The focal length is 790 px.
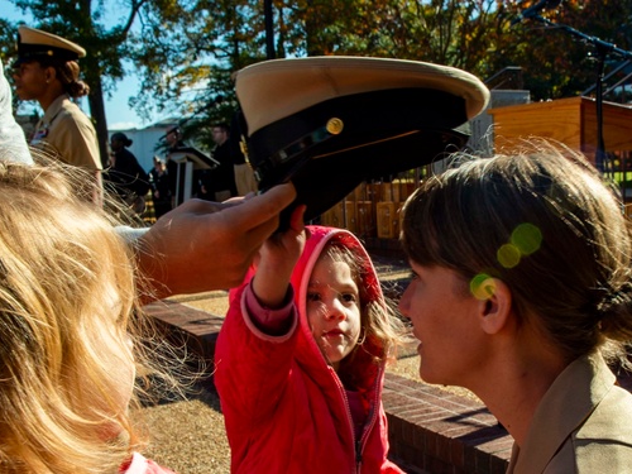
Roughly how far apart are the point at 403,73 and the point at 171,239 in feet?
2.02

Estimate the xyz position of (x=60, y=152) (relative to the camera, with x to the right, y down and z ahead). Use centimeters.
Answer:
(-164, -54, 504)

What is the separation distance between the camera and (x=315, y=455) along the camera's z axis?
2.54 meters

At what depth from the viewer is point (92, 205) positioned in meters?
1.45

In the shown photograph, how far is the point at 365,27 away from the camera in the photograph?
14.6m

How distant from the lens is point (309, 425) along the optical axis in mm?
2584

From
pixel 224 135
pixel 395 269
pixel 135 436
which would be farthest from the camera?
pixel 224 135

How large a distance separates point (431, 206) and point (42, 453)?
3.30 feet

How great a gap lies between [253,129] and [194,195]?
1274 cm

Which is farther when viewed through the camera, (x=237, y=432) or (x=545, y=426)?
(x=237, y=432)

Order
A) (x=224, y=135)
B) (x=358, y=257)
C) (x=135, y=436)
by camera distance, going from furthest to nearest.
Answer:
(x=224, y=135), (x=358, y=257), (x=135, y=436)

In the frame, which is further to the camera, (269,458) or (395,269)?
(395,269)

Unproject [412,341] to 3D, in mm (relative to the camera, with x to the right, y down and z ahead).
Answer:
(737, 799, 6049)

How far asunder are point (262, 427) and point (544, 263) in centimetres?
125

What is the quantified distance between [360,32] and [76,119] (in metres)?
10.6

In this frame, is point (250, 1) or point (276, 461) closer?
point (276, 461)

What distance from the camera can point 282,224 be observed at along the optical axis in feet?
6.32

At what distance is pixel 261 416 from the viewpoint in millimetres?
2502

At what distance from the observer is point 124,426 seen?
1295 mm

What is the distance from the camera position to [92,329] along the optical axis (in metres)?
1.20

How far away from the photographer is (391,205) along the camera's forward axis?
10349 millimetres

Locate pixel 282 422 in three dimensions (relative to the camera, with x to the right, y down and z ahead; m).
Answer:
(-0.11, 0.59, 2.54)

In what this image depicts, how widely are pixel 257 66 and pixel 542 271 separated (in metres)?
0.75
